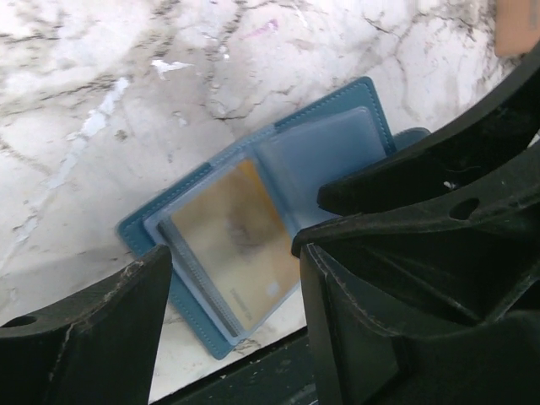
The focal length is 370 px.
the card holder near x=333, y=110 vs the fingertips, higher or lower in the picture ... higher
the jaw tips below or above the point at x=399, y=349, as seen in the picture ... above
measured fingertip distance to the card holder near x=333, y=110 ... 98 mm
